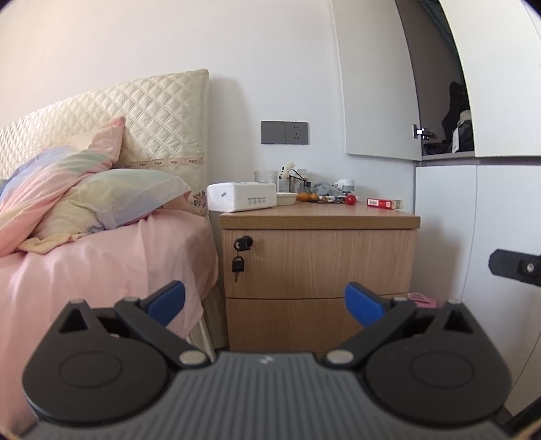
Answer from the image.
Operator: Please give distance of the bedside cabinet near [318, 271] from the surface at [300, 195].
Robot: 35.4 cm.
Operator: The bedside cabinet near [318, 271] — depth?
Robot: 48.3 cm.
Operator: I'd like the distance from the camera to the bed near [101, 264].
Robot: 25.2 cm.
